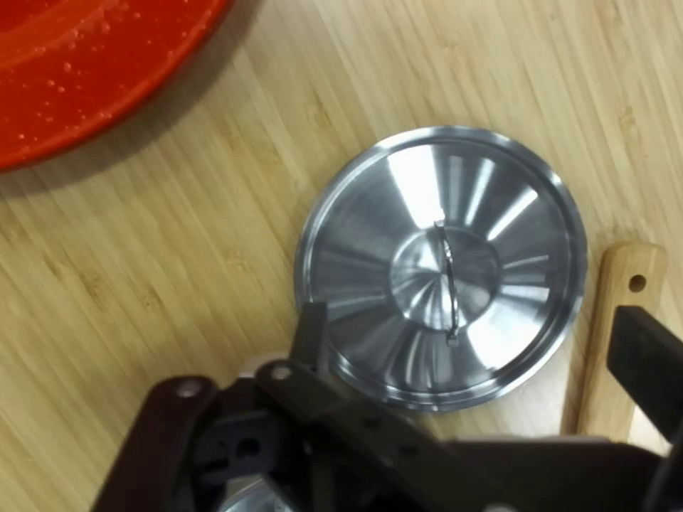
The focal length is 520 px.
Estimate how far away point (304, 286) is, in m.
0.214
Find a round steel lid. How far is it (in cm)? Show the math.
Location: (443, 251)
Edges: (380, 141), (504, 392)
Apparent span = √((504 - 380)² + (392 - 141)²) = 280 px
Physical span ≈ 12.1 cm
Depth = focal length × physical span / apparent span = 520 × 12.1 / 280 = 22.5 cm
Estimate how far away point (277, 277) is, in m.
0.218
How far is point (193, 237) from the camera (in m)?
0.212
